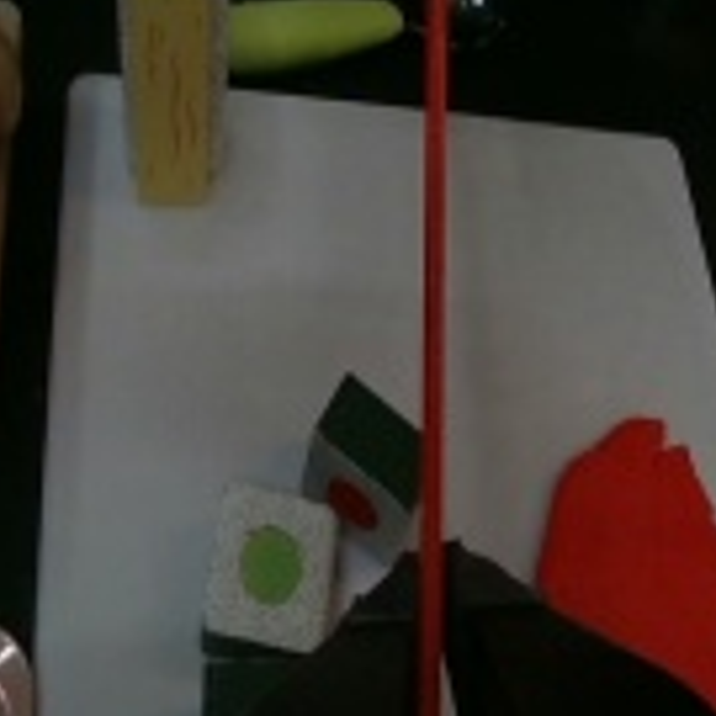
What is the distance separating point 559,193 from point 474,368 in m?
0.09

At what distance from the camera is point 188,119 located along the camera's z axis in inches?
12.04

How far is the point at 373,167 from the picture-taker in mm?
355

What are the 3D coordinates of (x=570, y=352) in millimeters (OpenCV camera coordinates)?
(87, -1, 338)

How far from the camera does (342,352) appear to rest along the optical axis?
1.042 ft

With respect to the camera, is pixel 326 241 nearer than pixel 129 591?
No

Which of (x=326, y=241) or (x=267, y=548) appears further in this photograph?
(x=326, y=241)

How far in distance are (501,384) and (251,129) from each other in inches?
5.06

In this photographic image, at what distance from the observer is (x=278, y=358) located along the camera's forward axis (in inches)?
12.28

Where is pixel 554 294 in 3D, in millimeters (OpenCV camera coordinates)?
(83, -20, 348)

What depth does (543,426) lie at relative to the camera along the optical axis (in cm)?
32.2

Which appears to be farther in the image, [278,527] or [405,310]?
[405,310]

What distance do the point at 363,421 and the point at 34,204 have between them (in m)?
0.15

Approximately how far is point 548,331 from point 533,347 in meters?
0.01

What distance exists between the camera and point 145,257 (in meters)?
0.32

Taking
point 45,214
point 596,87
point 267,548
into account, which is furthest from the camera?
point 596,87

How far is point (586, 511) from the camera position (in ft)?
0.99

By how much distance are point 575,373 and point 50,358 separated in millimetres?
199

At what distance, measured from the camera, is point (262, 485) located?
0.29 m

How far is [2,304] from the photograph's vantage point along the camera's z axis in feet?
0.99

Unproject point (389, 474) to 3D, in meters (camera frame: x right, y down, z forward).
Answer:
(0.010, 0.027, 0.258)

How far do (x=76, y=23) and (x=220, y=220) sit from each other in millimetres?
92

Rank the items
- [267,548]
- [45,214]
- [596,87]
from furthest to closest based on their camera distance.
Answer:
1. [596,87]
2. [45,214]
3. [267,548]
